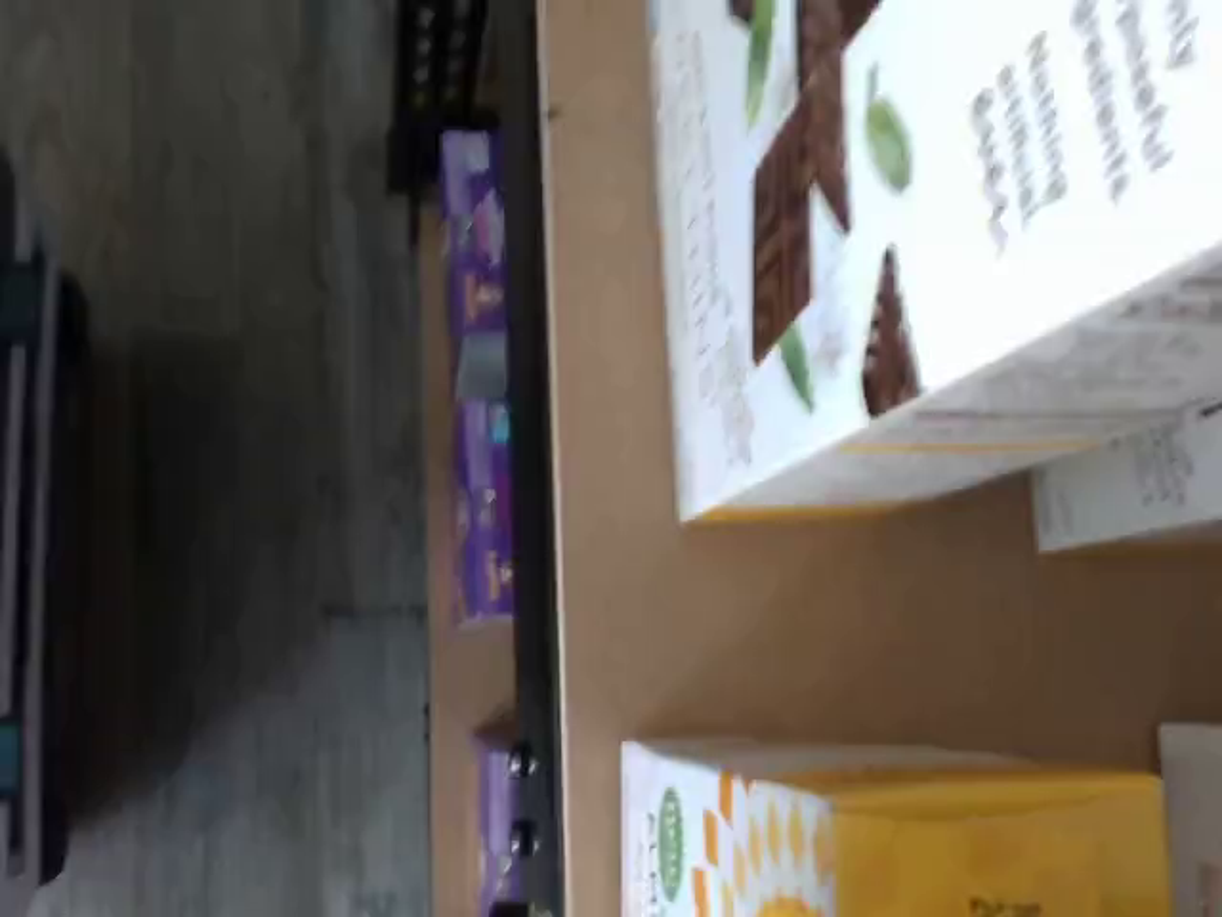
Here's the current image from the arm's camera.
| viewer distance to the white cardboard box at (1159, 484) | 246 mm |
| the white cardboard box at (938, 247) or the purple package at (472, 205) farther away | The purple package |
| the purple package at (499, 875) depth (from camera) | 678 mm |
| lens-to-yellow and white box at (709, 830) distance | 184 mm |
